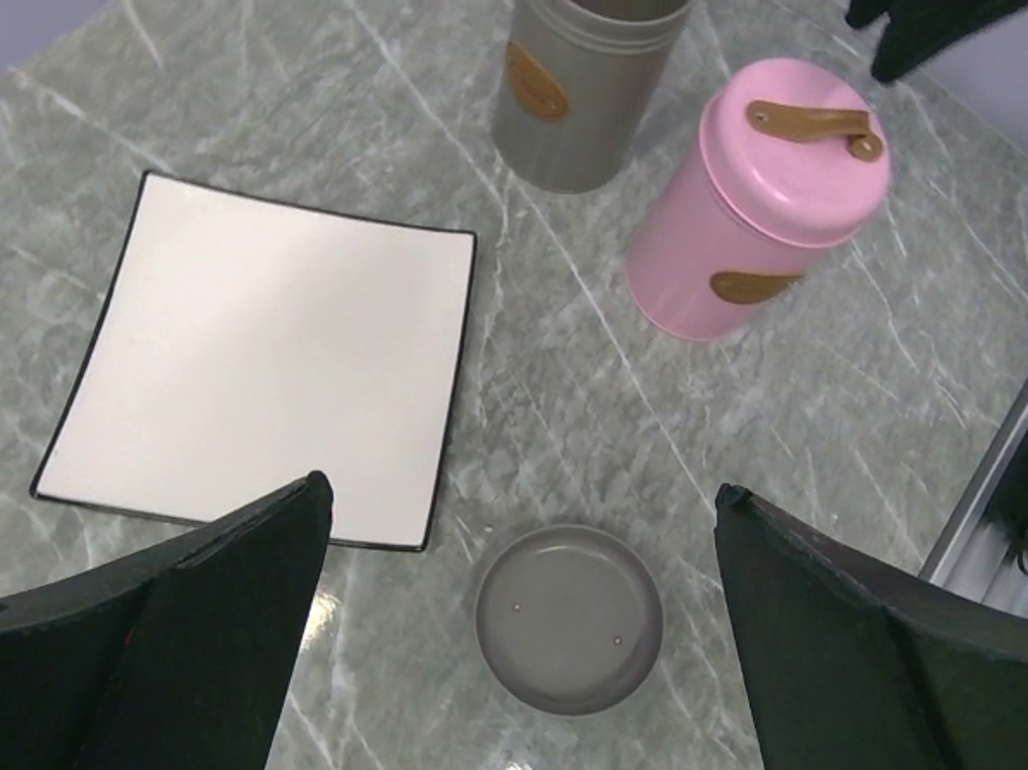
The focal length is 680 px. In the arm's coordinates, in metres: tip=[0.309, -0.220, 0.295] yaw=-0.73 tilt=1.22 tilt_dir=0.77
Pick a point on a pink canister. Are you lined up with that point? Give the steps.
Pink canister: pixel (784, 172)
Going straight down, the gripper lands at: (450, 591)
Gap right in the image ≈ 0.149 m
Gap up in the image ≈ 0.199 m
Image right, in the arm's axes = (cos(yaw), sin(yaw)) = (cos(-0.73), sin(-0.73)) = (0.745, -0.667)
Image up, in the arm's axes = (-sin(yaw), cos(yaw)) = (0.667, 0.745)
Move = gap right · image right + gap up · image up = 0.149 · (0.745, -0.667) + 0.199 · (0.667, 0.745) = (0.244, 0.049) m
Target = tip + move = (0.309, -0.220) + (0.244, 0.049) = (0.553, -0.171) m
Distance to move = √(0.244² + 0.049²) = 0.249 m
Lined up (within 0.02 m)? 0.249 ≥ 0.02, so no
